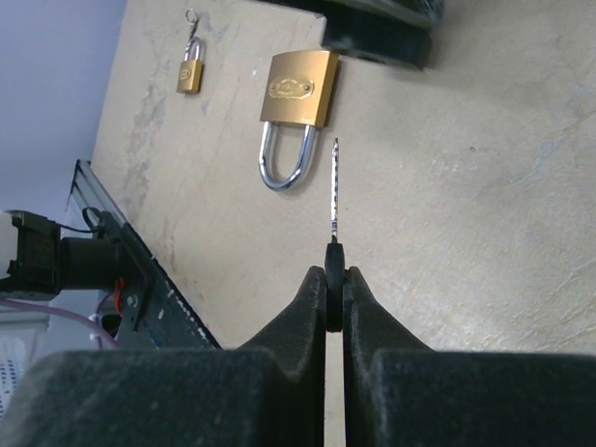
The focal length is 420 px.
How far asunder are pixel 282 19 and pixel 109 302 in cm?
42.2

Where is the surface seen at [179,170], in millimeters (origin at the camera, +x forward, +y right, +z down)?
(464, -126, -57)

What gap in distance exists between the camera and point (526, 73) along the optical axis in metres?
0.188

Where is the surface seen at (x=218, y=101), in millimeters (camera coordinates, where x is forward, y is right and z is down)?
(410, -74, -115)

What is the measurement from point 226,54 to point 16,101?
44.0 cm

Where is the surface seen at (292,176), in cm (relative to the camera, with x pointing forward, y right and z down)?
(29.8, -0.3, -3.3)

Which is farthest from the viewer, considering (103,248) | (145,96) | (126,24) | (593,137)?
(126,24)

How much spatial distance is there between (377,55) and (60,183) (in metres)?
0.704

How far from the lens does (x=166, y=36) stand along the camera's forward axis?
525mm

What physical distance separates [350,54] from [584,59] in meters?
0.110

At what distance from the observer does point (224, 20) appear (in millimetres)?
417

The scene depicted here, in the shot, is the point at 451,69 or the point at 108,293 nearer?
the point at 451,69

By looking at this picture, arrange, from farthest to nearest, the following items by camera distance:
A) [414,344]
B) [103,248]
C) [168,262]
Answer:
[103,248]
[168,262]
[414,344]

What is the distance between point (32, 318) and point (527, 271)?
85.5 cm

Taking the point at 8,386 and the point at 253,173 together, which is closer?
the point at 253,173

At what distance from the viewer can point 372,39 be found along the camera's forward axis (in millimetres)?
206

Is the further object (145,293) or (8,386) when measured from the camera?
(8,386)

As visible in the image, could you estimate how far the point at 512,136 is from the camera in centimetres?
19.0

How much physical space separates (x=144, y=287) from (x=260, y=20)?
302 millimetres

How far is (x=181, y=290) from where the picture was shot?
0.435m

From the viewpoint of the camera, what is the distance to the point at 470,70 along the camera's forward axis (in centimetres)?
21.0

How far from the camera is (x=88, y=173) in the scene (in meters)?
0.721

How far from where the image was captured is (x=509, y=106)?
193 mm
